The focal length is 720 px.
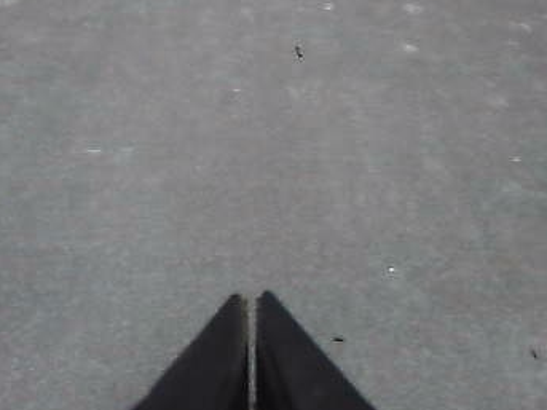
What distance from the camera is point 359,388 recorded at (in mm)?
261

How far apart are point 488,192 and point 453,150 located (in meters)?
0.04

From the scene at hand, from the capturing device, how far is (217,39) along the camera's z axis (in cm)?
47.9

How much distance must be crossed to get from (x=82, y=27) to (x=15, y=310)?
10.19 inches

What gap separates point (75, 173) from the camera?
34.9 centimetres

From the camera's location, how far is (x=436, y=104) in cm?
42.4

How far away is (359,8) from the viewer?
534mm

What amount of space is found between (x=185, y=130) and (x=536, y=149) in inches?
7.42

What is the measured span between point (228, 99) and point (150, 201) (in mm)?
104

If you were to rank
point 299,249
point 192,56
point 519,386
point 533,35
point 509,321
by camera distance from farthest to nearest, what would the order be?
point 533,35
point 192,56
point 299,249
point 509,321
point 519,386

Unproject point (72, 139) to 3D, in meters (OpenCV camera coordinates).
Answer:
(-0.104, -0.034, 0.372)

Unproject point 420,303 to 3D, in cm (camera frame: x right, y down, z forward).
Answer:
(5.8, 3.9, 29.5)

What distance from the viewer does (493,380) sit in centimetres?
26.8

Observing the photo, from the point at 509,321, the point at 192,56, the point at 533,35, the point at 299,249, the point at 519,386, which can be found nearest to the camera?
the point at 519,386

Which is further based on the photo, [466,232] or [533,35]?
[533,35]

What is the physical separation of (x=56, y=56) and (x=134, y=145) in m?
0.12

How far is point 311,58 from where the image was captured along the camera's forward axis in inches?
18.23

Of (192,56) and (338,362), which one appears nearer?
(338,362)

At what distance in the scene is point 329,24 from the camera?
1.662 feet

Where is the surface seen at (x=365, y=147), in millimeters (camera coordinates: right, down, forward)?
(49, -31, 384)

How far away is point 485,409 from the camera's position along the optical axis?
0.847 ft

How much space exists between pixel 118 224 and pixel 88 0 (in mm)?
259

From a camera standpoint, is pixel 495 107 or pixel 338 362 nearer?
pixel 338 362
